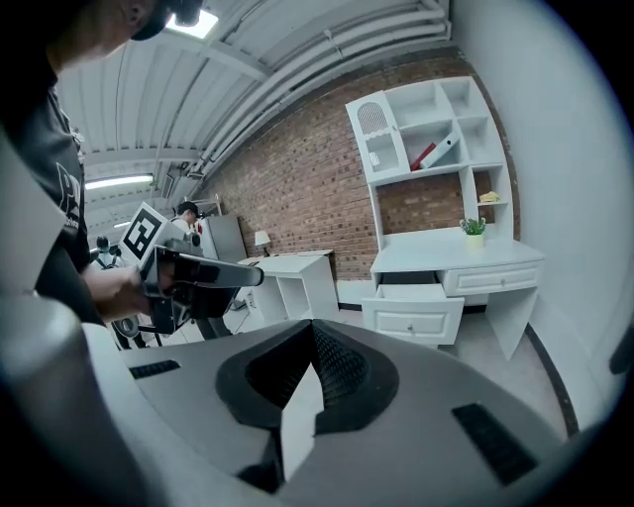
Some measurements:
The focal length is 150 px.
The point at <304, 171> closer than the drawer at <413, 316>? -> no
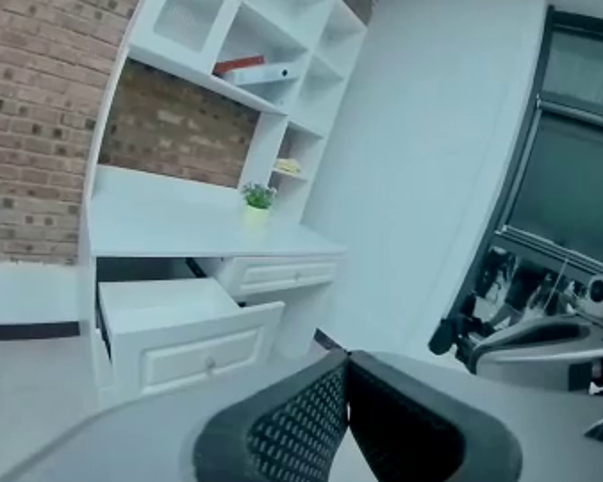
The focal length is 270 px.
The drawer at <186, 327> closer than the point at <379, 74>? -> yes
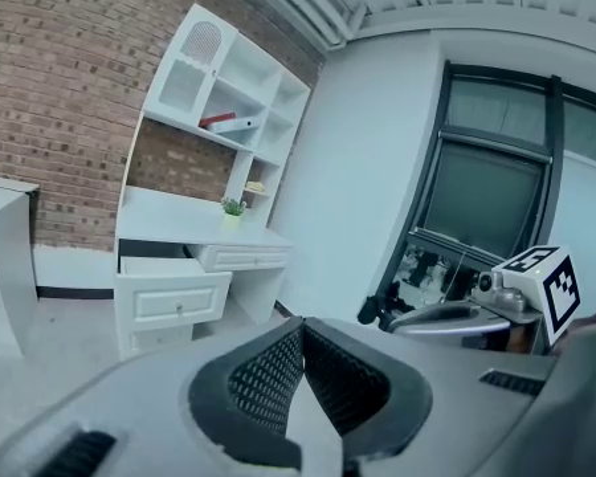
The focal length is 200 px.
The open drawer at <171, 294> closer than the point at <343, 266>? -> yes
